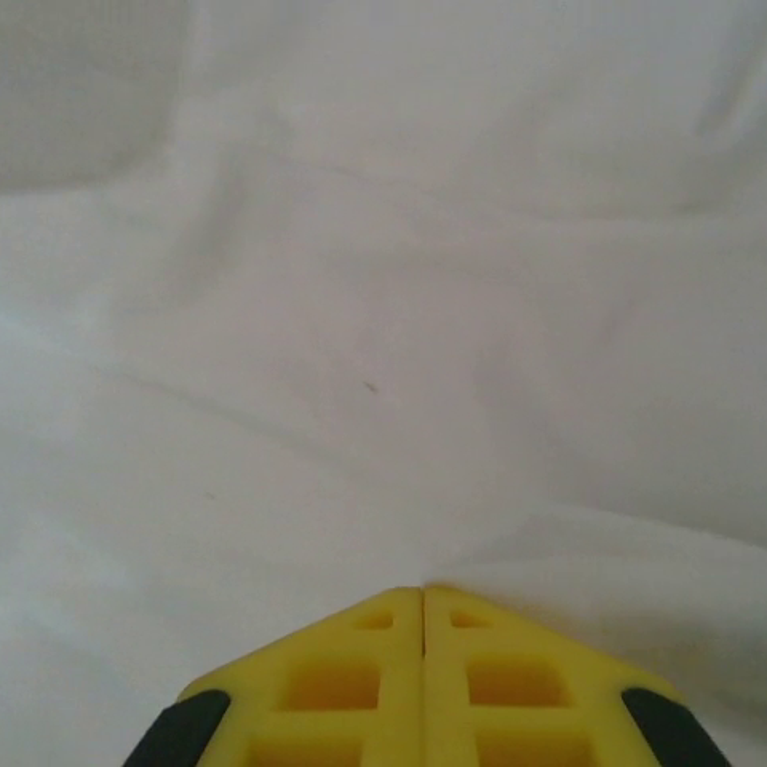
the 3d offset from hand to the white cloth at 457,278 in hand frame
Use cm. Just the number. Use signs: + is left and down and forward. [-0.9, -3.0, +7.4]
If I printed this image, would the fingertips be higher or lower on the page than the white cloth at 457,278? lower
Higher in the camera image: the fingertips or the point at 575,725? the fingertips
